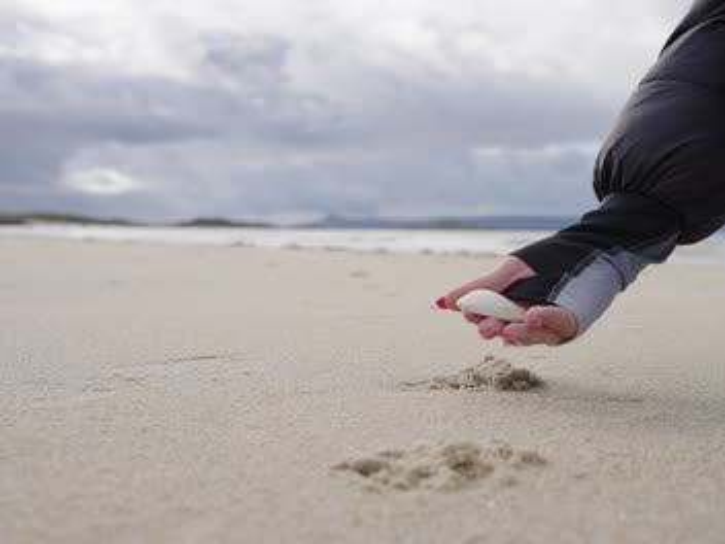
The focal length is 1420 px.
How far is the spot at pixel x=707, y=207 beyond the spot at pixel x=454, y=458 as seen from the camera? Answer in a sentence. Answer: My estimate is 0.30 m.
The white seashell — depth? Tell me briefly. Answer: Around 1.30 m.
How far back from the lens is the spot at pixel x=678, y=217? Tell me briefly. Answer: Somewhere near 1.39 m.
